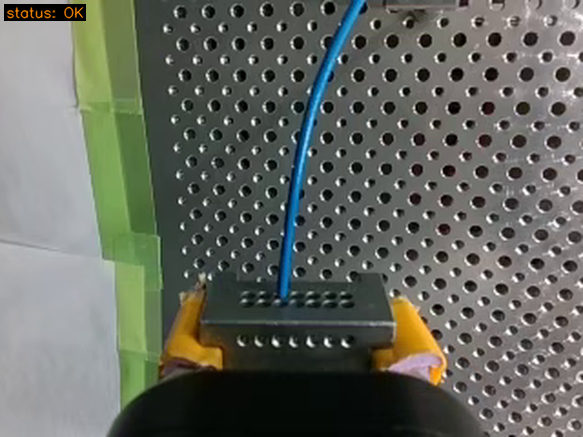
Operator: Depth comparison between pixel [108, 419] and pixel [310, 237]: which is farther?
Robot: Pixel [108, 419]
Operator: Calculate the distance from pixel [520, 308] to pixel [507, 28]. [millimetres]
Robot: 182 mm
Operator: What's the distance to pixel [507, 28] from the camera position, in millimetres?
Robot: 328 mm
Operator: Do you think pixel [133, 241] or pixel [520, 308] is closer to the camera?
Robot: Pixel [520, 308]
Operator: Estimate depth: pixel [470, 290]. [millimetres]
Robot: 381 mm
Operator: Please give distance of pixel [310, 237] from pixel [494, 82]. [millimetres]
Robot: 158 mm
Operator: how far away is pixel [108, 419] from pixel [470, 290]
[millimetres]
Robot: 342 mm
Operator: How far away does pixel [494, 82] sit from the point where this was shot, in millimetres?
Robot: 338 mm
